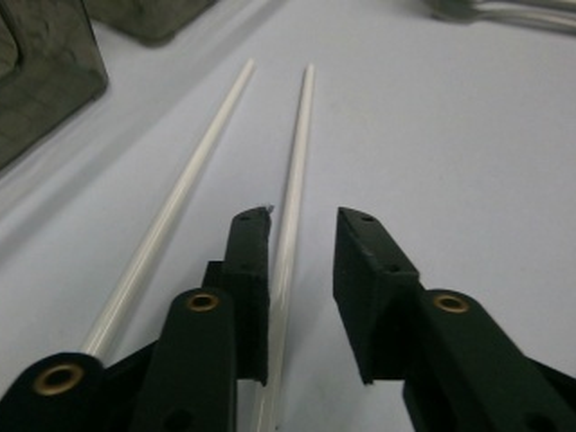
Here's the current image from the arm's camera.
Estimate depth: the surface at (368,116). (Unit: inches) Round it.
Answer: 7in
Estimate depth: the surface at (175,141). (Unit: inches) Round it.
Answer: 7in
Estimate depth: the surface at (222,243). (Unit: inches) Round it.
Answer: 6in
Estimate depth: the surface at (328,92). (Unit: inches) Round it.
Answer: 7in
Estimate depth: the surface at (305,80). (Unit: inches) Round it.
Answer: 8in
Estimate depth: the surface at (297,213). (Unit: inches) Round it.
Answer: 6in
